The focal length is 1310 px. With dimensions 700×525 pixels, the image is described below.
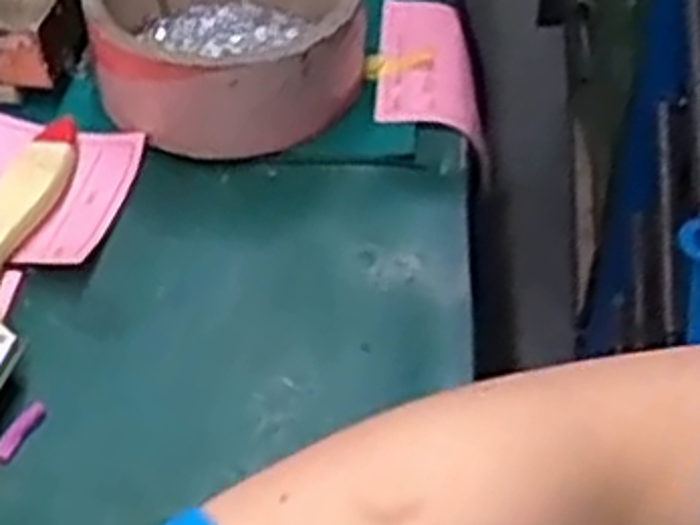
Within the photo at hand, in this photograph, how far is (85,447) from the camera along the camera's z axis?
18.30 inches

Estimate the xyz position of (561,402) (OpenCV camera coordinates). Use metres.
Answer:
(0.053, 0.036, 0.338)

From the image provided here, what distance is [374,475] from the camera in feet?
1.074

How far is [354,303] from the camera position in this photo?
51.2 cm

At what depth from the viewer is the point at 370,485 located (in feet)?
1.069

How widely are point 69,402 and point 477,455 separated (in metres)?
0.202

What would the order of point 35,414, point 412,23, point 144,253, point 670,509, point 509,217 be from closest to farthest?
point 670,509 < point 35,414 < point 144,253 < point 412,23 < point 509,217

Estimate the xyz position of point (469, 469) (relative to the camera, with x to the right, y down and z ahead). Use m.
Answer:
(0.029, 0.051, 0.323)

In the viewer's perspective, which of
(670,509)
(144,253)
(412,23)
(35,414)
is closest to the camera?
(670,509)

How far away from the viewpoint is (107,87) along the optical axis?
0.566 metres

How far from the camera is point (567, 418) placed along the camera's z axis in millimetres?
333

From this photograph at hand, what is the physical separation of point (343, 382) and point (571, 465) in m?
0.174

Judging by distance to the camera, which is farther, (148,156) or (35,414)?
(148,156)

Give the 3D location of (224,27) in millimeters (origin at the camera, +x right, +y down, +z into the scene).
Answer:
(-60, -112, 623)

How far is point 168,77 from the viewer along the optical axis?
53.9cm

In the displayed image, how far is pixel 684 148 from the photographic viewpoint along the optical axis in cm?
111.4

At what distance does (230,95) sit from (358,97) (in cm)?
8.0

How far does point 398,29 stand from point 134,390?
0.234 m

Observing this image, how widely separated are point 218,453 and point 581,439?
0.175 metres

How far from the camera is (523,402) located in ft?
1.113

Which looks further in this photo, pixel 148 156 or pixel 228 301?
pixel 148 156

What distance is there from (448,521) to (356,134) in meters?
0.287

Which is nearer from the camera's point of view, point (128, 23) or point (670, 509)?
point (670, 509)
